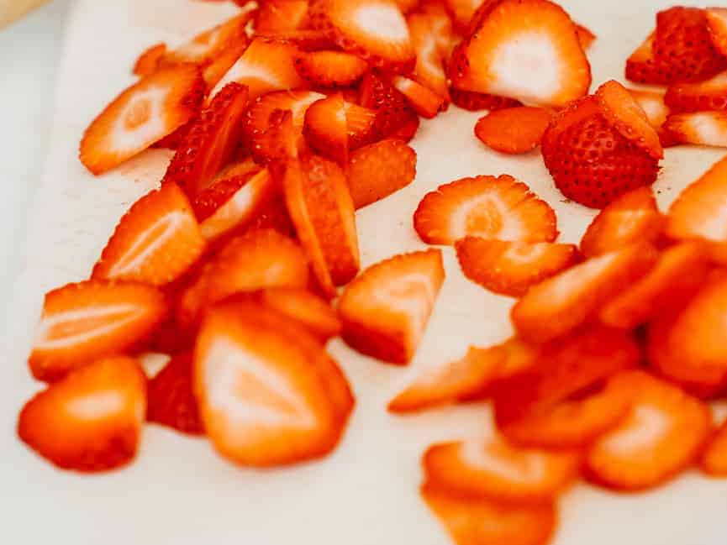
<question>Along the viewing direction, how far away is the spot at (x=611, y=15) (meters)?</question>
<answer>roughly 0.508 m</answer>
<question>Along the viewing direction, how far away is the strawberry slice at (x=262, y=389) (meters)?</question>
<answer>roughly 0.405 m</answer>
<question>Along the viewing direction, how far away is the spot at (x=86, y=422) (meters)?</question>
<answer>roughly 0.411 m</answer>
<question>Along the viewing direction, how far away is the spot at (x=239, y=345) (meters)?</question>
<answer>roughly 0.406 m</answer>
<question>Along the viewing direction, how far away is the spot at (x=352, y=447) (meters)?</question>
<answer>roughly 0.412 m</answer>
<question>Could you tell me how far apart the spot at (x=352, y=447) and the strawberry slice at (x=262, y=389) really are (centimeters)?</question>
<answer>roughly 2.1 cm</answer>
